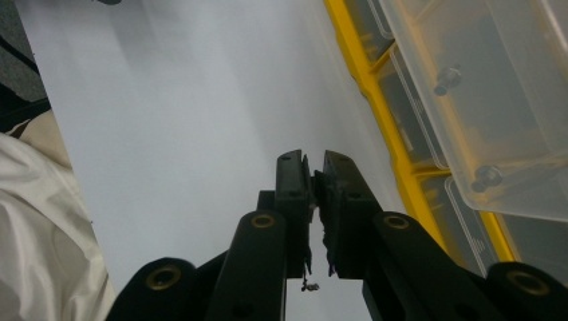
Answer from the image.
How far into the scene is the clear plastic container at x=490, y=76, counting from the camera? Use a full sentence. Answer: The estimated depth of the clear plastic container at x=490, y=76 from the camera is 18.0cm.
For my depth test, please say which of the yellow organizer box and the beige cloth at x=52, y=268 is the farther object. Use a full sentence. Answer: Depth comparison of the yellow organizer box and the beige cloth at x=52, y=268: the farther is the beige cloth.
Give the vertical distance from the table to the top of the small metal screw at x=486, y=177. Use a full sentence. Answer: Measured up from the table, the highest point of the small metal screw at x=486, y=177 is at 14.1cm.
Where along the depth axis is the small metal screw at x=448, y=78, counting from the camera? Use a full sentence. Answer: Looking through the camera, the small metal screw at x=448, y=78 is about 21.5cm away.
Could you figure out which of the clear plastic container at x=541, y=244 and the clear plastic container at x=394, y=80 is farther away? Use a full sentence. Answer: As for the clear plastic container at x=541, y=244 and the clear plastic container at x=394, y=80, the farther away is the clear plastic container at x=394, y=80.
